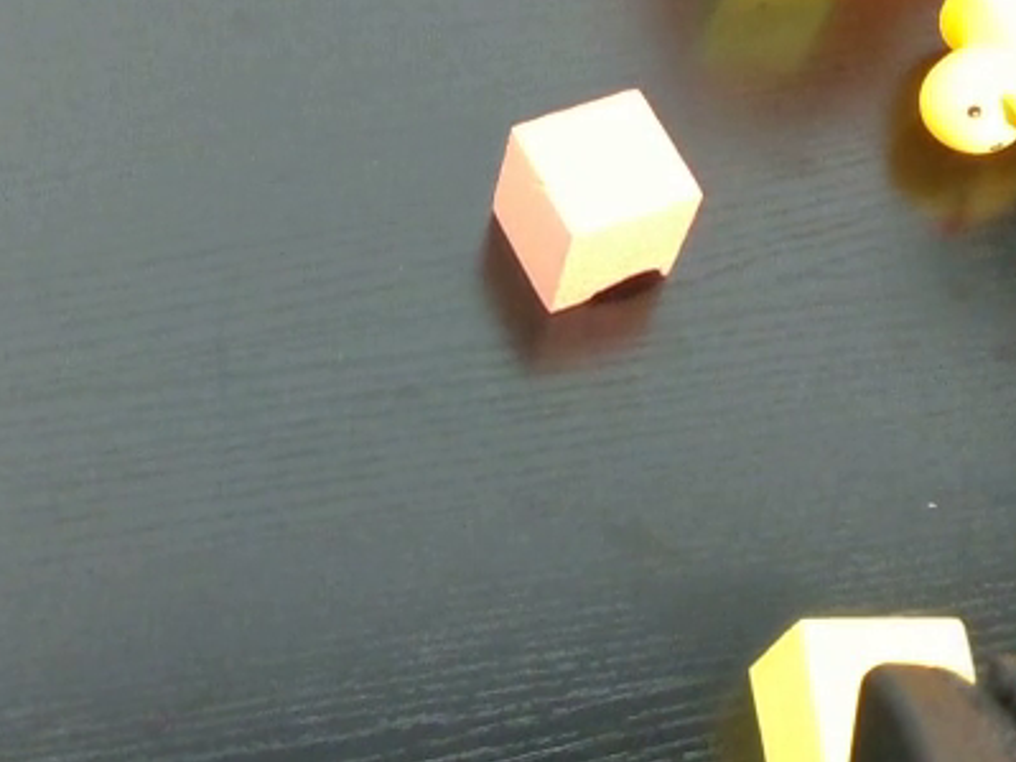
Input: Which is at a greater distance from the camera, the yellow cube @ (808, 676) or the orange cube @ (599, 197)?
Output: The orange cube.
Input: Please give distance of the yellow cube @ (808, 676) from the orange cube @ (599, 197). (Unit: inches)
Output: Approximately 5.1in.
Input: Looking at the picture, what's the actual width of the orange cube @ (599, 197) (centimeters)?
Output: Approximately 5.4cm.
